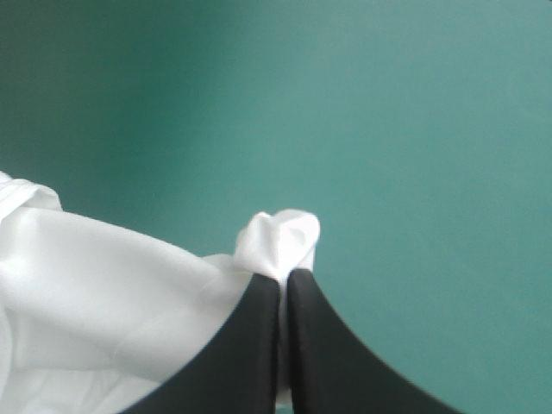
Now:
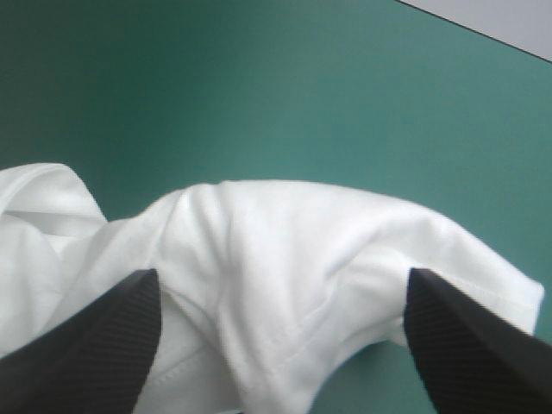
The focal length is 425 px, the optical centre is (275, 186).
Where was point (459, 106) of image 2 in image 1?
out of view
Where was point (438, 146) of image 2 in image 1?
[368, 19]
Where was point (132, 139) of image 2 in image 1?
[182, 19]
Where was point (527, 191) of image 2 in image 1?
[425, 45]
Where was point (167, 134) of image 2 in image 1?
[201, 16]
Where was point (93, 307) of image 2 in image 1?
on the gripper
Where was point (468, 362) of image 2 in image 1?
on the gripper
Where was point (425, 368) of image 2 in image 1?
on the gripper
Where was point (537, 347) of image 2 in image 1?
on the gripper
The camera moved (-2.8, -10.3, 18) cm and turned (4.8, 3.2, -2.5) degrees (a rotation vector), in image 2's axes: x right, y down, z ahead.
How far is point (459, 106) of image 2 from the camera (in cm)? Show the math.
In image 1: out of view, so can't triangulate
Depth by eye ≈ 28.5 cm
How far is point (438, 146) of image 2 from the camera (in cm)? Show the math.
In image 1: (368, 19)
Lens distortion: small
Without the rotation = (368, 19) rotated by (-4.8, -3.2, 2.5) degrees = (347, 64)
Shift in x = 347 − 438 = -91 px
Pixels from centre = 347 − 275 = 72 px
Depth = (focal length × move right − pixels from centre × move ahead) / shift = (425 × (-2.8) − 72 × 18) / (-91) = (-1190 − 1296) / (-91) = -2486 / (-91) = 27.3 cm
